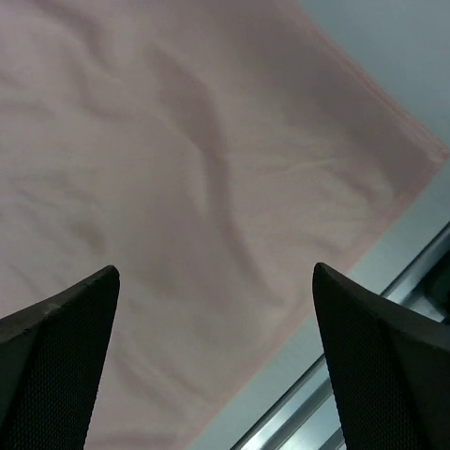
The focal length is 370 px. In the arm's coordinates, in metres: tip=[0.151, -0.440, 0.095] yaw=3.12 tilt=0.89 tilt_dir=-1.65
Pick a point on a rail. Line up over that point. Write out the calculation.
Rail: pixel (416, 269)
Where the gripper would land: (205, 257)
Gap right in the picture ≈ 0.140 m
Gap up in the picture ≈ -0.010 m
Picture right, in the arm's axes = (cos(yaw), sin(yaw)) = (cos(3.12), sin(3.12)) = (-1.000, 0.022)
Picture up, in the arm's axes = (-sin(yaw), cos(yaw)) = (-0.022, -1.000)
Move = gap right × picture right + gap up × picture up = 0.140 × (-1.000, 0.022) + (-0.010) × (-0.022, -1.000) = (-0.140, 0.013) m
Target = tip + move = (0.151, -0.440) + (-0.140, 0.013) = (0.011, -0.427) m
Distance to move = √((-0.140)² + 0.013²) = 0.141 m
Lined up before the move (within 0.02 m)? 0.141 ≥ 0.02, so no
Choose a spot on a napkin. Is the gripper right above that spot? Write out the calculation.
Napkin: pixel (144, 169)
Where the gripper would land: (205, 257)
Gap right in the picture ≈ -0.037 m
Gap up in the picture ≈ 0.055 m
Picture right, in the arm's axes = (cos(yaw), sin(yaw)) = (cos(3.12), sin(3.12)) = (-1.000, 0.022)
Picture up, in the arm's axes = (-sin(yaw), cos(yaw)) = (-0.022, -1.000)
Move = gap right × picture right + gap up × picture up = -0.037 × (-1.000, 0.022) + 0.055 × (-0.022, -1.000) = (0.036, -0.056) m
Target = tip + move = (0.151, -0.440) + (0.036, -0.056) = (0.187, -0.496) m
Distance to move = √(0.036² + (-0.056)²) = 0.067 m
Lined up (within 0.02 m)? 0.067 ≥ 0.02, so no
